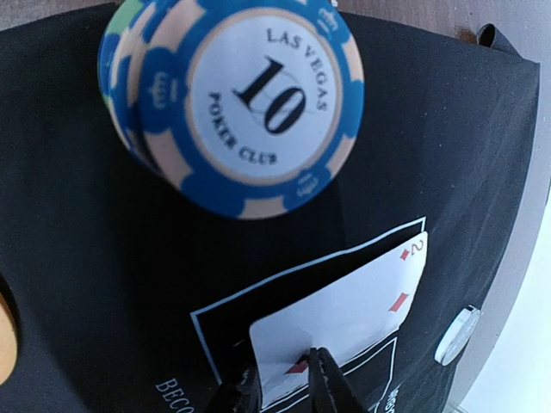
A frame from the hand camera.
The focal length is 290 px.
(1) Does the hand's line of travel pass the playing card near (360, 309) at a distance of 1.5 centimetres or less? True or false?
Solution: false
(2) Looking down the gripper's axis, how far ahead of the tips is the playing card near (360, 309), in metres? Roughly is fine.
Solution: 0.02 metres
